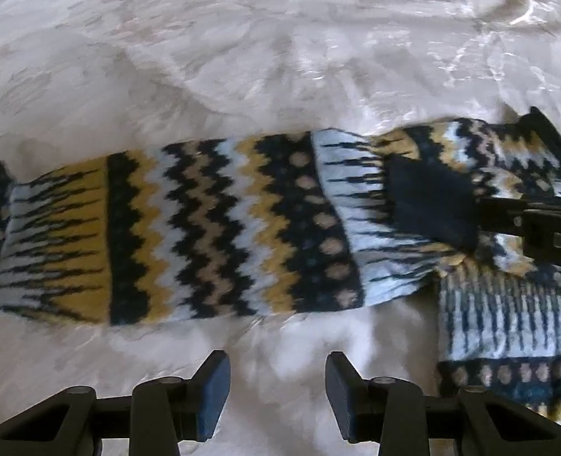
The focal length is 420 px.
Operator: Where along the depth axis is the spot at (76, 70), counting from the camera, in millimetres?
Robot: Roughly 317 mm
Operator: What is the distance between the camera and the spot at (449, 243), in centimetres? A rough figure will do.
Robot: Roughly 26 cm
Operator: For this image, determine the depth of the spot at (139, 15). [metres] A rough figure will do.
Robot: Roughly 0.37 m
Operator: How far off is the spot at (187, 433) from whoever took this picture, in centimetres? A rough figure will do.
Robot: Roughly 9 cm
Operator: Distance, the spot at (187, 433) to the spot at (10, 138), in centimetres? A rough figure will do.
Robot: Roughly 30 cm
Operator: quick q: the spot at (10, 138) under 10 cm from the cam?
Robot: No
